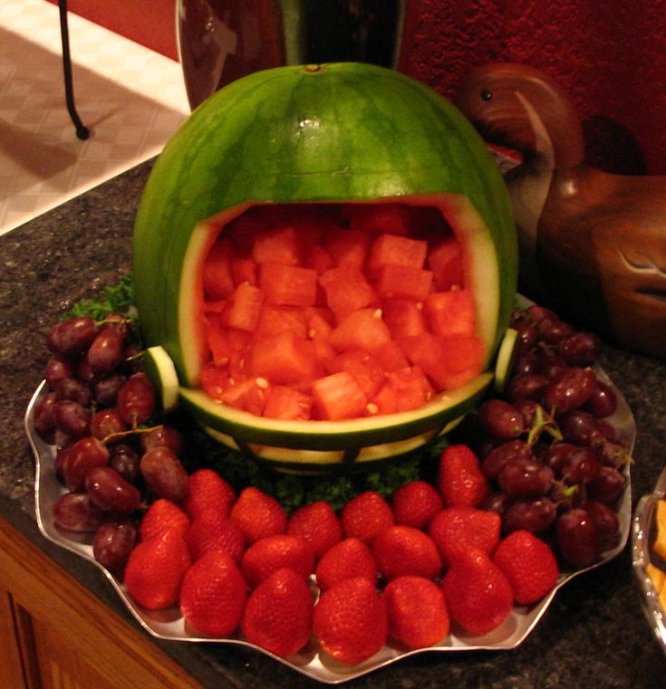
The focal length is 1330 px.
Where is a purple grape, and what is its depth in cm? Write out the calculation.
Pixel: (578, 538)
Opposite edges: (570, 510), (586, 566)
Span in the image = √((586 − 570)² + (566 − 510)²) = 58 px
Physical span ≈ 3.3 cm
Distance from the camera = focal length × physical span ÷ span in the image = 1330 × 3.3 ÷ 58 = 75.7 cm
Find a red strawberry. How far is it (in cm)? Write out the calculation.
Pixel: (279, 614)
Opposite edges: (272, 652), (287, 569)
Span in the image = √((287 − 272)² + (652 − 569)²) = 84 px
Physical span ≈ 4.6 cm
Distance from the camera = focal length × physical span ÷ span in the image = 1330 × 4.6 ÷ 84 = 72.8 cm
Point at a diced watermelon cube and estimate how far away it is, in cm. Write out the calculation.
Pixel: (445, 358)
Opposite edges: (398, 343), (482, 367)
Span in the image = √((482 − 398)² + (367 − 343)²) = 87 px
Physical span ≈ 5.3 cm
Distance from the camera = focal length × physical span ÷ span in the image = 1330 × 5.3 ÷ 87 = 81.0 cm
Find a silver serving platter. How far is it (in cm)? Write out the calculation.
Pixel: (310, 655)
Opposite edges: (43, 532), (609, 559)
Span in the image = √((609 − 43)² + (559 − 532)²) = 567 px
Physical span ≈ 31.8 cm
Distance from the camera = focal length × physical span ÷ span in the image = 1330 × 31.8 ÷ 567 = 74.6 cm
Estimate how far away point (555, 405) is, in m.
0.830
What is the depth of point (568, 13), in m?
1.019
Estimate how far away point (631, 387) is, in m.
0.936
